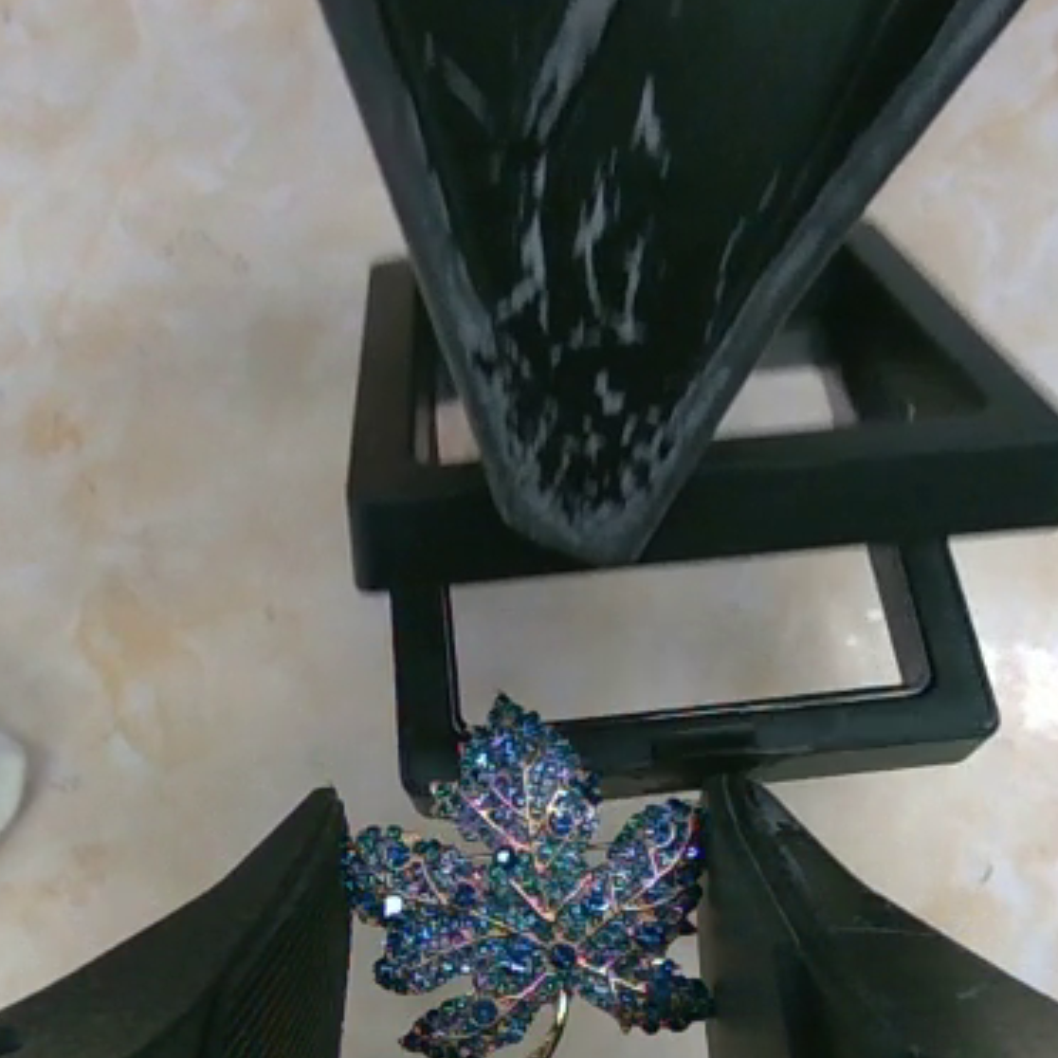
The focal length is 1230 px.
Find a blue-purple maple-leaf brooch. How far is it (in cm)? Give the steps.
Location: (553, 922)
Edge pixels: (389, 941), (702, 820)
Span in pixels = √((702 − 389)² + (941 − 820)²) = 336 px
True span ≈ 3.7 cm
Depth = focal length × true span ÷ span in pixels = 1230 × 3.7 ÷ 336 = 13.5 cm
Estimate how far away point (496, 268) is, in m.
0.093
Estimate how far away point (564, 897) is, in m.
0.132
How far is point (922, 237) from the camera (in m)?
0.230
